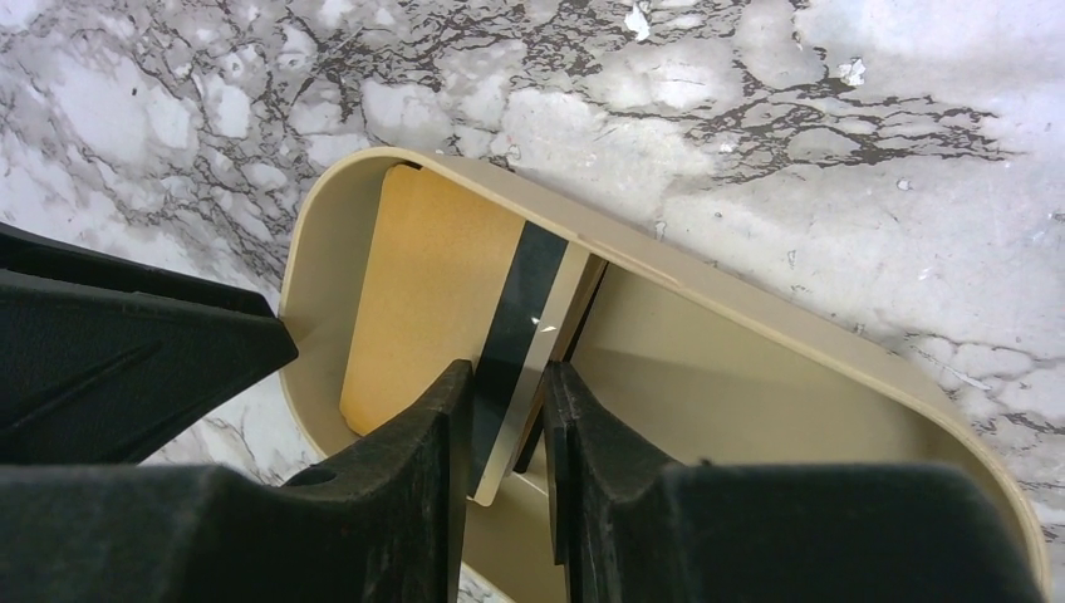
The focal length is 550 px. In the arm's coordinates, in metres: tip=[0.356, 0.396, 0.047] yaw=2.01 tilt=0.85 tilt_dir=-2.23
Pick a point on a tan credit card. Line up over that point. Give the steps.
Tan credit card: pixel (479, 285)
Going straight down, the gripper lands at: (511, 372)
Error right in the image ≈ -0.007 m
Error up in the image ≈ 0.024 m
Image right, in the arm's axes = (cos(yaw), sin(yaw)) = (cos(2.01), sin(2.01)) = (-0.425, 0.905)
Image up, in the arm's axes = (-sin(yaw), cos(yaw)) = (-0.905, -0.425)
Move = error right × image right + error up × image up = -0.007 × (-0.425, 0.905) + 0.024 × (-0.905, -0.425) = (-0.019, -0.017) m
New position = tip + move = (0.356, 0.396) + (-0.019, -0.017) = (0.337, 0.379) m
Length of the move = √((-0.019)² + (-0.017)²) = 0.025 m
Already lined up (within 0.02 m)? 0.025 ≥ 0.02, so no
